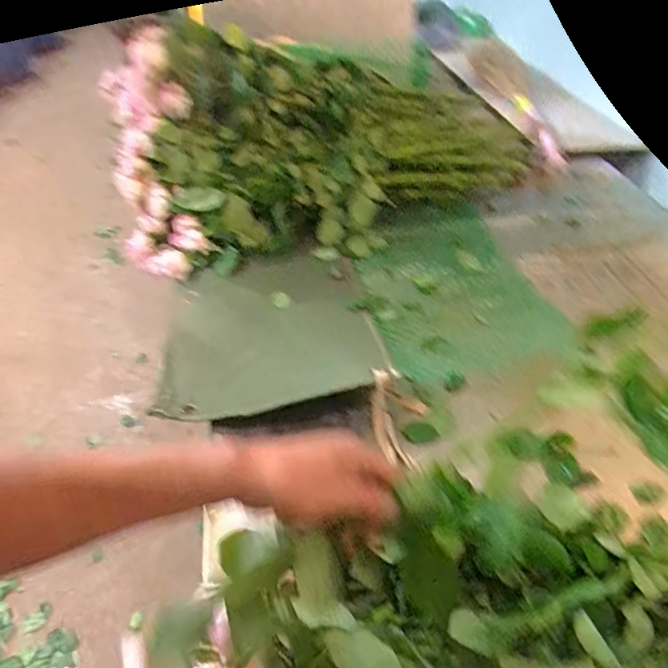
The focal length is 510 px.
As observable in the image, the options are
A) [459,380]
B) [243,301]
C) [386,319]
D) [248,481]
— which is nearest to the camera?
[248,481]

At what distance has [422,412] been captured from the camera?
72.4 cm

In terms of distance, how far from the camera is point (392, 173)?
1.02 meters

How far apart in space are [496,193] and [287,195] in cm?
43.7

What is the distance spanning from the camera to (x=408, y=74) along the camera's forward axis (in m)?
1.24

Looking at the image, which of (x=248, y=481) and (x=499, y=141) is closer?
(x=248, y=481)

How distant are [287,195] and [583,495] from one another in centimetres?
68.8

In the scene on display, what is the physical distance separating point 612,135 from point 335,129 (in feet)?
2.39

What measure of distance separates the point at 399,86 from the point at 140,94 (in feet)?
2.02

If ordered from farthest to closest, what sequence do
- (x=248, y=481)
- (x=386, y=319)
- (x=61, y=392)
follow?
(x=61, y=392), (x=386, y=319), (x=248, y=481)

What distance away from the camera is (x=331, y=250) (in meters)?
0.97

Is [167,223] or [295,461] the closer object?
[295,461]

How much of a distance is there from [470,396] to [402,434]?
0.12 m

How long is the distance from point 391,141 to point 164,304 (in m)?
1.13

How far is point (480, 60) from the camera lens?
1.61 meters

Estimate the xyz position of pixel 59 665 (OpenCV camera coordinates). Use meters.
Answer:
(-0.615, 0.745, 1.139)

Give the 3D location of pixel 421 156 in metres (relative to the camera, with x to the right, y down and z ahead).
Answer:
(0.177, -0.358, 1.026)

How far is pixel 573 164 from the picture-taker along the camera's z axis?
1.16 metres

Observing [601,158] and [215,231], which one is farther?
[601,158]

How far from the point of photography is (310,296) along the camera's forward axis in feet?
2.96

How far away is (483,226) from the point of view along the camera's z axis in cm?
101.2

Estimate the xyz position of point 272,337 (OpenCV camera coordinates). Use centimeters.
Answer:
(-10.5, 0.6, 87.2)

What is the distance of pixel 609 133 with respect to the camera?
1.26 m
